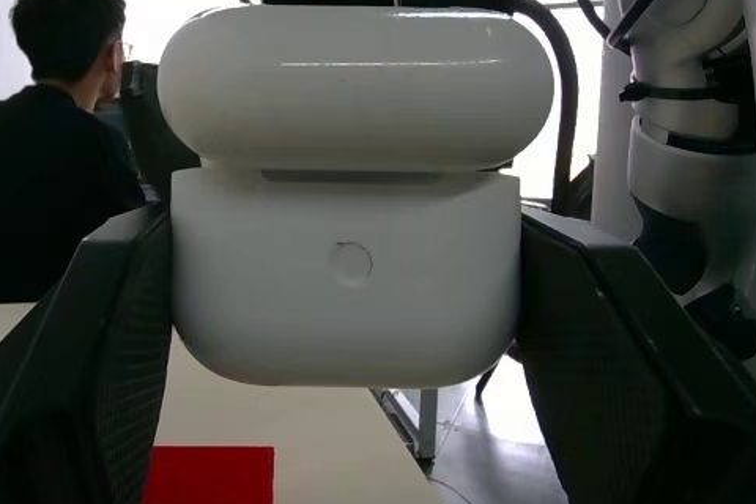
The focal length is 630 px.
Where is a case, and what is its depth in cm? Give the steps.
Position in the image: (347, 263)
Edge pixels: (349, 384), (357, 8)
Apparent size = sqrt((357 - 349)^2 + (384 - 8)^2) = 376 px
Physical size ≈ 5.2 cm
Depth = focal length * physical size / apparent size = 630 * 5.2 / 376 = 8.7 cm
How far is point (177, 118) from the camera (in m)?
0.083
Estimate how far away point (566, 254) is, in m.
0.078
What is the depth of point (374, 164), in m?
0.083
